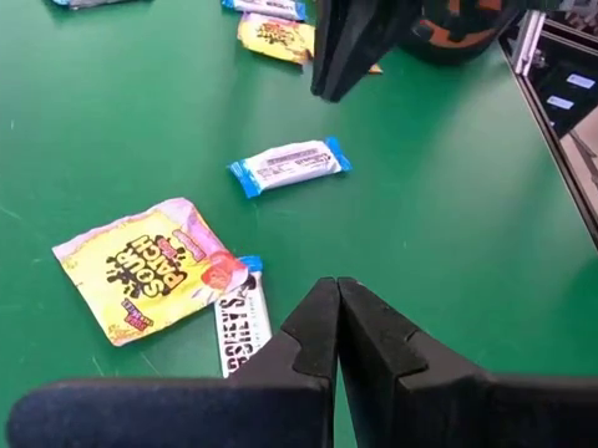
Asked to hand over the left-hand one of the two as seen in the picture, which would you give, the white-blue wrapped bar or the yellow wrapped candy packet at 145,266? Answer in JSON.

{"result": "the yellow wrapped candy packet"}

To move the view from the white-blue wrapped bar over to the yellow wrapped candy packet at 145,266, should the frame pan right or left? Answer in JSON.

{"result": "left"}

